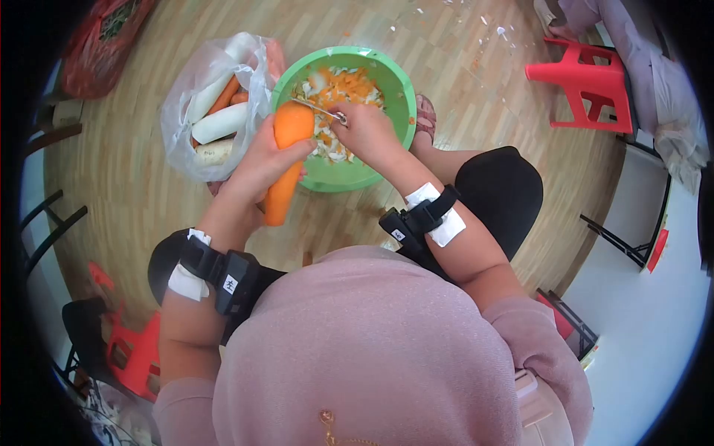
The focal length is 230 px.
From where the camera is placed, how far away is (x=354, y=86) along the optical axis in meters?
0.53

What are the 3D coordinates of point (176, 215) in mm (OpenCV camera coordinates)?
(-621, -10, 544)

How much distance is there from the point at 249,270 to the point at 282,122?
0.17 m

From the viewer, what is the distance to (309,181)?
0.51 metres

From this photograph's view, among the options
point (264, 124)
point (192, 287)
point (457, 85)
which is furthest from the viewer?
point (457, 85)

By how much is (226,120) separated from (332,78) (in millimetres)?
282

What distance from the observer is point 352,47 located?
1.341ft

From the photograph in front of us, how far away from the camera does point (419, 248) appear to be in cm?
31.5

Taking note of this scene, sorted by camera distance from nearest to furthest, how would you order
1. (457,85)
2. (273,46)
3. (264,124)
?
(264,124) → (273,46) → (457,85)

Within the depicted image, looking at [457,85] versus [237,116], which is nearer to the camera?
[237,116]

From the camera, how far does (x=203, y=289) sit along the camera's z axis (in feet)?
0.59

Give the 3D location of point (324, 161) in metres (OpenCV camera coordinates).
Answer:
(-0.120, -0.153, 0.596)

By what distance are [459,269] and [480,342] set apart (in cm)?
14.8

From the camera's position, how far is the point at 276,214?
28.3 cm

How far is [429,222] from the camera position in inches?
10.79

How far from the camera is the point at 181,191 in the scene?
52.5 centimetres

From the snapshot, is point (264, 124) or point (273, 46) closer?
point (264, 124)

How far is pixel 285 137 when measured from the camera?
0.24 m

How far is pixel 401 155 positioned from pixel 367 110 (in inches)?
2.84

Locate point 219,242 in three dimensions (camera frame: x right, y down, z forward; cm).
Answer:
(-15.6, 2.5, 20.1)

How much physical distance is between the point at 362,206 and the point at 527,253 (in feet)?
3.46

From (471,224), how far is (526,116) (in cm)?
85.6
